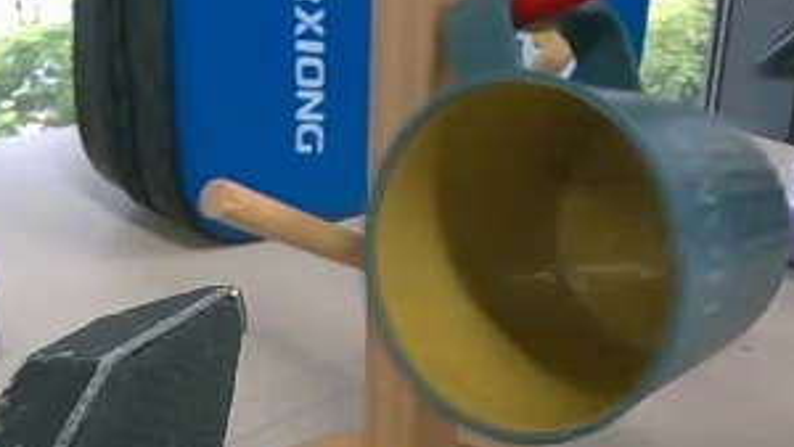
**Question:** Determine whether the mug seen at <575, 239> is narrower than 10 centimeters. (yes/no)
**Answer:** Yes.

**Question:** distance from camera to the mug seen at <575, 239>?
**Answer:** Approximately 0.291 meters.

